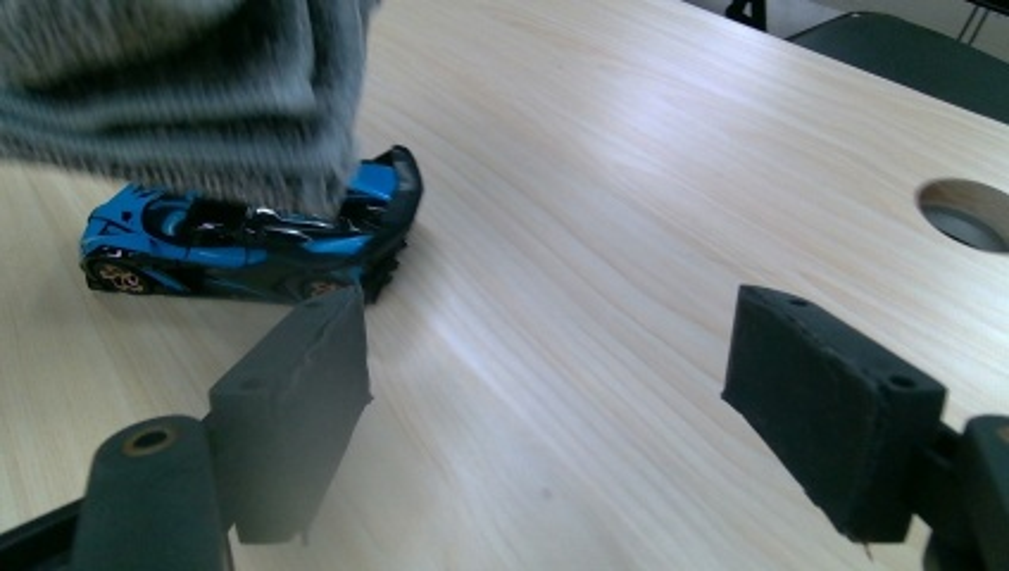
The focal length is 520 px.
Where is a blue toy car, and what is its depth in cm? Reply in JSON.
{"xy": [246, 239], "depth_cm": 19.9}
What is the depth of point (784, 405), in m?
0.086
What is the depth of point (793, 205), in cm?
24.1
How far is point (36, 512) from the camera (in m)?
0.166
